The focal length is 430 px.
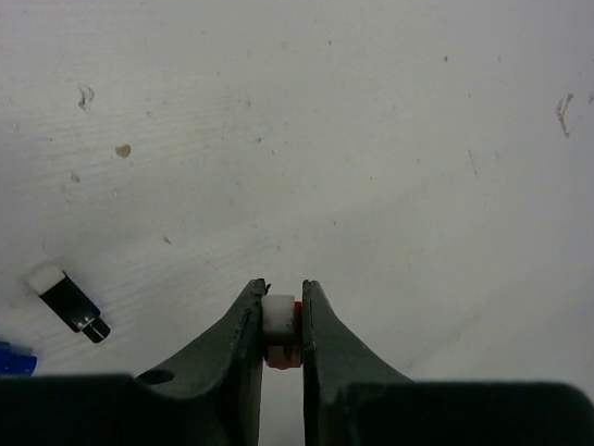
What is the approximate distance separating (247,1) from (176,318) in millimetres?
170

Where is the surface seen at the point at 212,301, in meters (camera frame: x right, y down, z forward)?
(-0.045, 0.042, 0.231)

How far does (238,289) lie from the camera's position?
0.239 metres

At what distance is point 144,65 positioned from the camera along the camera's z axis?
0.198 meters

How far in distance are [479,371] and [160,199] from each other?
0.337 metres

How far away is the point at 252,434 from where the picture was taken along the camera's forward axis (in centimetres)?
10.3

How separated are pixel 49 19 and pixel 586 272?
1.949 feet

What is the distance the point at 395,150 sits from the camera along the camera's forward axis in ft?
0.974

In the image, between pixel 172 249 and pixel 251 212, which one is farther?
pixel 251 212

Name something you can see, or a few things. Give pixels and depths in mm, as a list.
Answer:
- red cap (282, 329): 119 mm
- black cap (69, 300): 182 mm

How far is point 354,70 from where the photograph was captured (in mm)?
268

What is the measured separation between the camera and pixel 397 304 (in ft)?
1.037

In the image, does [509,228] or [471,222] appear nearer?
[471,222]

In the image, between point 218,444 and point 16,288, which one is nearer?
point 218,444

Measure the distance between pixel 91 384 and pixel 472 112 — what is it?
1.194ft

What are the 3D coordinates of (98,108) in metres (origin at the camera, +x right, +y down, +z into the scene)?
(-0.088, -0.051, 0.189)

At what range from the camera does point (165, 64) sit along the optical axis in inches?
8.00

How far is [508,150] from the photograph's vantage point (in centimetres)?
38.1
